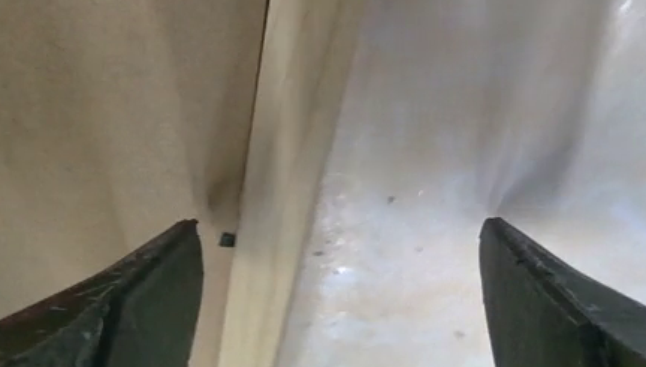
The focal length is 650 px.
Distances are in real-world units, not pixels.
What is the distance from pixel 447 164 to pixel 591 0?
0.157ft

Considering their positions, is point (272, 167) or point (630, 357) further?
point (272, 167)

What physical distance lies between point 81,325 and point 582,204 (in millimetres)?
108

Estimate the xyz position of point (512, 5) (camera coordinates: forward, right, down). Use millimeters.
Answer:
(116, 35, -33)

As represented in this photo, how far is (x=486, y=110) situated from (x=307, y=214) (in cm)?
5.2

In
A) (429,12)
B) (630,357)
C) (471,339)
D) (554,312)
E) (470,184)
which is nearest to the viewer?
(630,357)

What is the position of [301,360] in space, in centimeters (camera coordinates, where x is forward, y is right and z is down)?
(20.7, -0.6, 5.5)

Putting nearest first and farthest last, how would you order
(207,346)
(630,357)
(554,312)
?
(630,357) < (554,312) < (207,346)

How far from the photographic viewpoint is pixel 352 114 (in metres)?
0.14

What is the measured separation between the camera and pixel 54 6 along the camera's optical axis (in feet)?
0.42

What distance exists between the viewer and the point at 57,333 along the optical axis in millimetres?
85

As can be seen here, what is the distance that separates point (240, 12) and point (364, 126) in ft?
0.12

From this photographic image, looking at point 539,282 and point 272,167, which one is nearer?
point 539,282

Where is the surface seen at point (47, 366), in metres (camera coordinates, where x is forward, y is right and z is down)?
(0.078, -0.032, 0.021)

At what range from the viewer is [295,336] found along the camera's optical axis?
198 millimetres

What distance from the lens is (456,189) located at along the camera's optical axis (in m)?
0.15

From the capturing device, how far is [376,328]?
0.19 metres

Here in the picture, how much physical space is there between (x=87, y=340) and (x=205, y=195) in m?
0.07

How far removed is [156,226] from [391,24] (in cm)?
8.2

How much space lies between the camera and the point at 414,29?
12.3cm

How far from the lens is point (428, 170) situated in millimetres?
147

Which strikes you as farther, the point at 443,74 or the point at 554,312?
the point at 443,74

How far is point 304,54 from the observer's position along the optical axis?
12.7 cm
